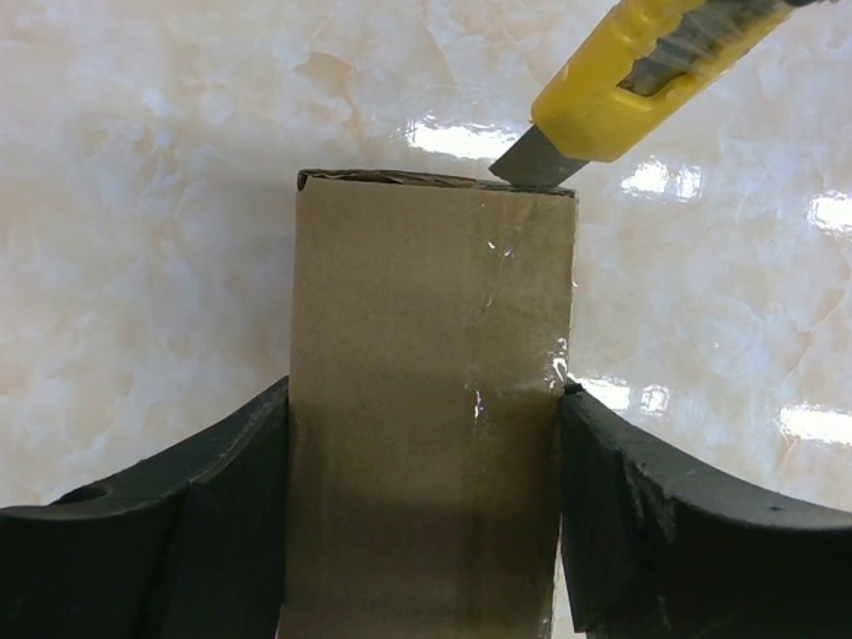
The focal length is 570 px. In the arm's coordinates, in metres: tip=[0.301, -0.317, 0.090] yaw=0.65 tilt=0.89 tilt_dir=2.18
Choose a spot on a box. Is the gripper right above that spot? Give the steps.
Box: at (428, 433)
Going straight down, the gripper lands at: (424, 389)
Gap right in the image ≈ 0.000 m
Gap up in the image ≈ -0.006 m
Image right, in the arm's axes = (cos(yaw), sin(yaw)) = (cos(0.65), sin(0.65)) = (0.796, 0.605)
Image up, in the arm's axes = (-sin(yaw), cos(yaw)) = (-0.605, 0.796)
Move = gap right × image right + gap up × image up = 0.000 × (0.796, 0.605) + (-0.006) × (-0.605, 0.796) = (0.004, -0.005) m
New position = tip + move = (0.301, -0.317) + (0.004, -0.005) = (0.305, -0.322) m
Length of the move = √(0.004² + (-0.005)²) = 0.006 m
Lined up (within 0.02 m)? 0.006 < 0.02, so yes
